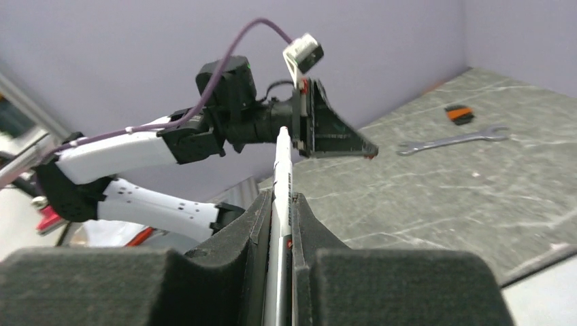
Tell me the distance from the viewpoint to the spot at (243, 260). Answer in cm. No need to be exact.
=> 7 cm
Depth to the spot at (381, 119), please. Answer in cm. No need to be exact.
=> 83 cm
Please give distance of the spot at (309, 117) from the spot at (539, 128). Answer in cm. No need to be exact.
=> 51 cm
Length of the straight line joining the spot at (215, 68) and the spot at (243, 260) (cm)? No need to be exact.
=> 34 cm
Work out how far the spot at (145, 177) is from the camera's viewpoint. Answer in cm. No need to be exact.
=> 80 cm
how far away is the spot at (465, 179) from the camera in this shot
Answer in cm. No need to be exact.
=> 57 cm
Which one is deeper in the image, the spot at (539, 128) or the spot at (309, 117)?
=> the spot at (539, 128)
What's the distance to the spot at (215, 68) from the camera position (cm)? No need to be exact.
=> 37 cm
